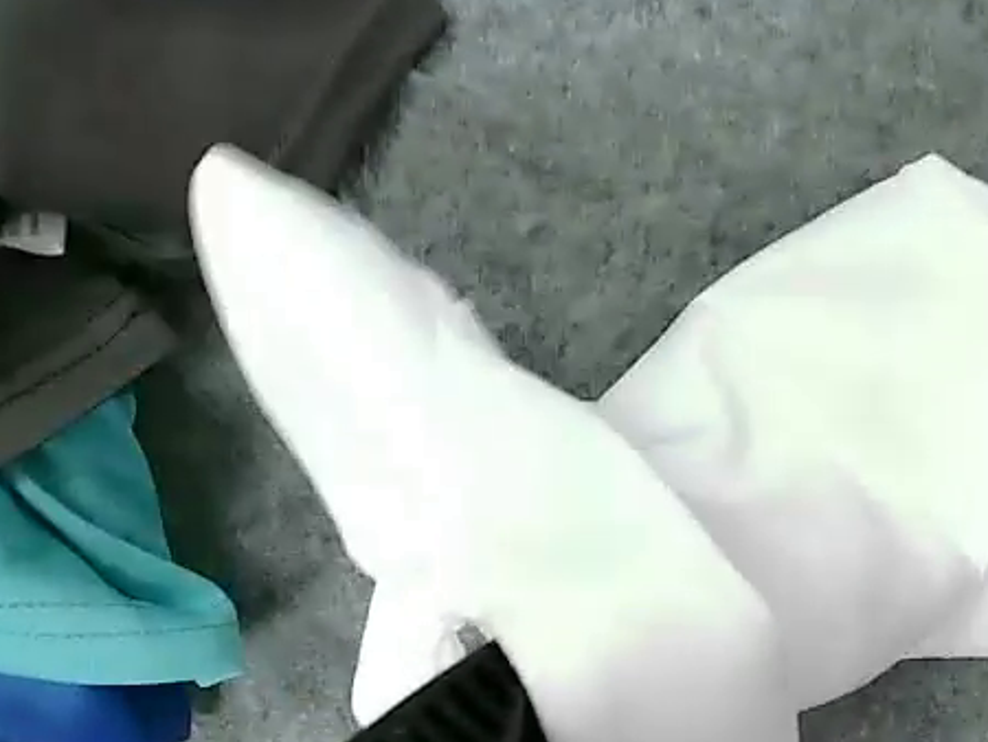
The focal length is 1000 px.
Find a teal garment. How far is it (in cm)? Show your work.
Position in the image: (66, 585)
Edges: (15, 461), (123, 684)
Size in pixels = sqrt((123 - 15)**2 + (684 - 461)**2) = 248 px
Actual size ~ 5.6 cm
Distance from the camera = focal length * actual size / size in pixels = 1000 * 5.6 / 248 = 22.6 cm
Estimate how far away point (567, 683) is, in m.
0.122
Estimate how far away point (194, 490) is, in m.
0.278
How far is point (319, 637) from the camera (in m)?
0.281
